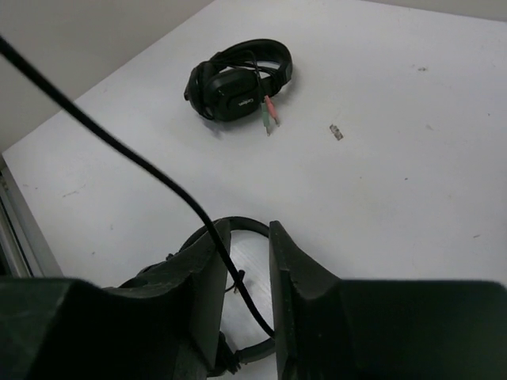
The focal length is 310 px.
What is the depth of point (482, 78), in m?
0.411
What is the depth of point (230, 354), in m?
0.261
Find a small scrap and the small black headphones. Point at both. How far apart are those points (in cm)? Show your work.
Small scrap: at (335, 131), depth ≈ 42.5 cm
Small black headphones: at (227, 95), depth ≈ 44.2 cm
Difference across the image ≈ 15.8 cm
Depth difference = 44.2 − 42.5 = 1.7 cm
Straight-line distance = √(difference across the image² + depth difference²) = √(15.8² + 1.7²) = 15.9 cm
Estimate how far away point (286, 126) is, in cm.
45.5
